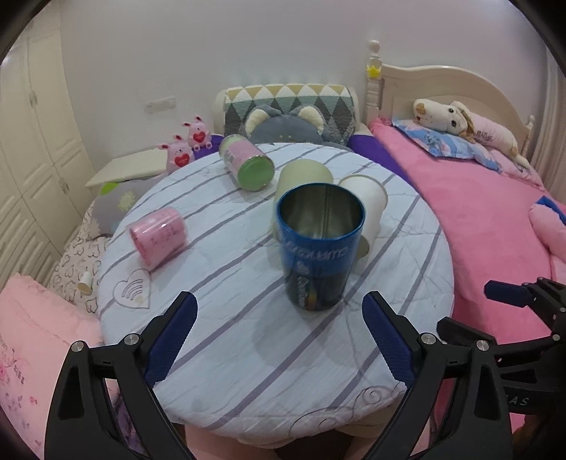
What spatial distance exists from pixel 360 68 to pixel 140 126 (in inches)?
57.63

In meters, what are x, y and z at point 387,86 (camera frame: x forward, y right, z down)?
(0.900, 0.612, -0.814)

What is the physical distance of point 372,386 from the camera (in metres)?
0.14

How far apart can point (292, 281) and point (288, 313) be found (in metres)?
0.04

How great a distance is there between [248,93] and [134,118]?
0.88m

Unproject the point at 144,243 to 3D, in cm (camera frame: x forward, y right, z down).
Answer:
(21.4, -15.2, 1.2)

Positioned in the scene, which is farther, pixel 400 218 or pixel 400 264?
pixel 400 218

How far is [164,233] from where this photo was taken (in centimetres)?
23.7

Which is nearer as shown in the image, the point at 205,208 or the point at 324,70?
the point at 205,208

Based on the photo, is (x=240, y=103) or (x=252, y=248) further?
(x=240, y=103)

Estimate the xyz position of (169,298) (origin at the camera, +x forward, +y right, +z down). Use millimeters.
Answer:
(219, -124, 75)

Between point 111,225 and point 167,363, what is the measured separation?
119.2cm

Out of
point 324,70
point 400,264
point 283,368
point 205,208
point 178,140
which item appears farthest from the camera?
point 324,70

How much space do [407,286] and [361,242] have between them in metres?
0.08

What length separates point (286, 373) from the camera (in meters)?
0.16

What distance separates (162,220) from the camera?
241mm

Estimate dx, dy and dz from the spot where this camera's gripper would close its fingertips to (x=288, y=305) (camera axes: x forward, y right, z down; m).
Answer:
(0.082, 0.010, 0.039)

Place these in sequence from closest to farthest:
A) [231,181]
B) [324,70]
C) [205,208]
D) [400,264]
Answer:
[400,264]
[205,208]
[231,181]
[324,70]

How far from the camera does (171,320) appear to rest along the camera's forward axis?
8.1 cm

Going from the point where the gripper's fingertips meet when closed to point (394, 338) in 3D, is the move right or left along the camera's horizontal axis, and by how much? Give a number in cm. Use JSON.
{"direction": "right", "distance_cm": 4.7}

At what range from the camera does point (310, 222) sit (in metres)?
0.19

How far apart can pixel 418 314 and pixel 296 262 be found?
0.15 meters

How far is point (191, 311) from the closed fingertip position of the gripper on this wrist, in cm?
5.3

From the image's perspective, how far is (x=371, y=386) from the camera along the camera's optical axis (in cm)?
14.3

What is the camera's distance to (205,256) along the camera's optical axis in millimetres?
264

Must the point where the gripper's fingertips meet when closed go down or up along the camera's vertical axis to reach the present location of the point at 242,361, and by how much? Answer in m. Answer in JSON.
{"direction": "down", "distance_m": 0.081}

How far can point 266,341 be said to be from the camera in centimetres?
18.5
